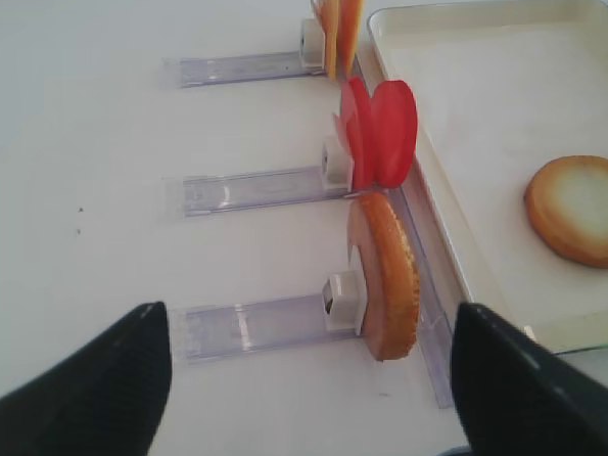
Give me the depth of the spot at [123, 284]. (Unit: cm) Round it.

Around 31 cm.

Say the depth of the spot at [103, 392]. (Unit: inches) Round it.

Around 3 in.

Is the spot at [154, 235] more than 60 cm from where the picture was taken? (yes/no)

No

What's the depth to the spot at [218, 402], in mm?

The depth is 274 mm.

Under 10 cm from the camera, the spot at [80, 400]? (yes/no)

Yes

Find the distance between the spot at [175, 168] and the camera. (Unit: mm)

Looks like 360 mm.

